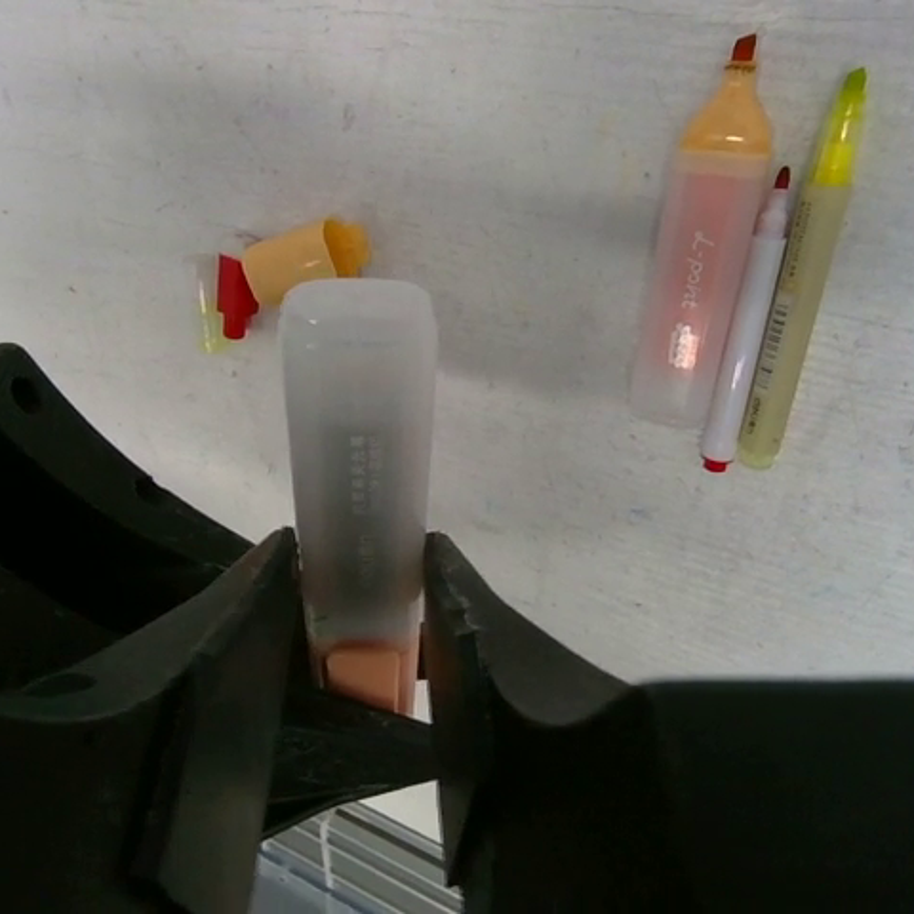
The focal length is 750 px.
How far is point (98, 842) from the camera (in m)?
0.060
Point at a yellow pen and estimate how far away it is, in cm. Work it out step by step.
Pixel: (829, 191)
Endpoints: (750, 464), (860, 68)
Size in pixels = √((860 - 750)² + (464 - 68)²) = 411 px
Physical size ≈ 10.5 cm
Depth = focal length × physical size / size in pixels = 750 × 10.5 / 411 = 19.2 cm
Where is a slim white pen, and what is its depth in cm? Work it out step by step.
Pixel: (735, 379)
Endpoints: (712, 472), (785, 168)
Size in pixels = √((785 - 712)² + (472 - 168)²) = 313 px
Physical size ≈ 8.8 cm
Depth = focal length × physical size / size in pixels = 750 × 8.8 / 313 = 21.1 cm
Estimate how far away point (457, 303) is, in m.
0.255
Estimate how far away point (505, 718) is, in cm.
6.6
